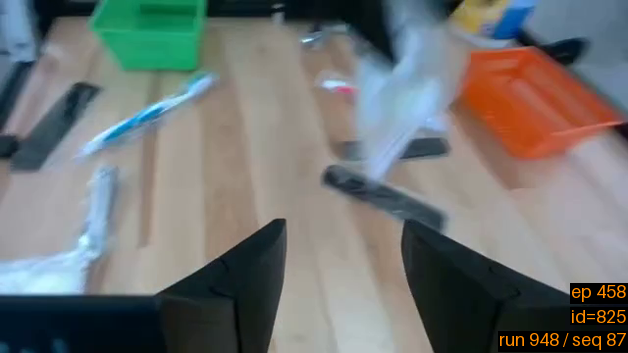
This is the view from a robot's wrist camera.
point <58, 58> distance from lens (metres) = 0.389
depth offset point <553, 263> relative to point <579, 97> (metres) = -0.087
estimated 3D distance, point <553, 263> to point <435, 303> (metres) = 0.300
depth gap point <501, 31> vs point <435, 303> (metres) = 0.432
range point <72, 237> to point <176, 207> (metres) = 0.081
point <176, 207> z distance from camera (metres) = 0.288
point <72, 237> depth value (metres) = 0.257
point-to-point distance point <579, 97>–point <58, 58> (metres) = 0.642
